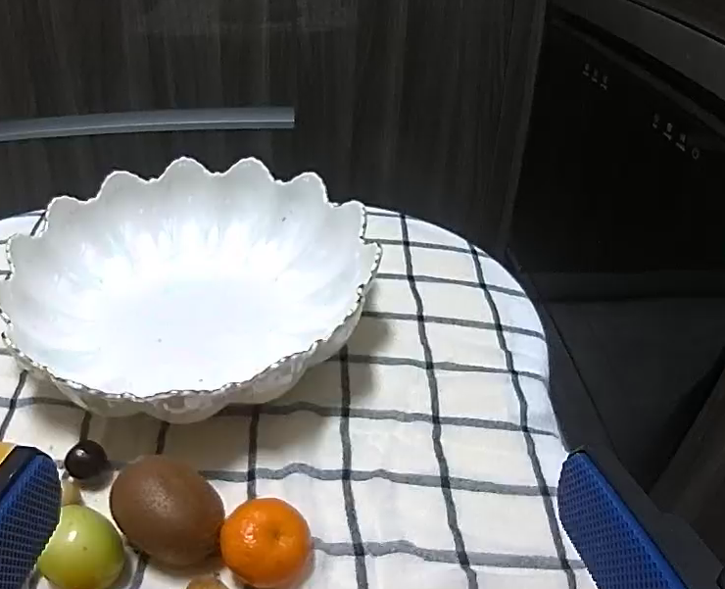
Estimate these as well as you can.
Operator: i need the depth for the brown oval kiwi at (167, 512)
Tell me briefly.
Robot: The brown oval kiwi at (167, 512) sits about 28.1 cm away.
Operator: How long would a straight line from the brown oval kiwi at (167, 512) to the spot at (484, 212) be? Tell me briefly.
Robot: The distance is about 94.5 cm.
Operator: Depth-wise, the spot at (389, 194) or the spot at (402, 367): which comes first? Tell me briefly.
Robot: It's the spot at (402, 367).
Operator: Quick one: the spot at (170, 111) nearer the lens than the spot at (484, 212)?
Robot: Yes.
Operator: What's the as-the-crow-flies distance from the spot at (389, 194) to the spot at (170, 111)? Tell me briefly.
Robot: Just about 41.3 cm.
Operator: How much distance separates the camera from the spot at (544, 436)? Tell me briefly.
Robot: Approximately 38.8 cm.
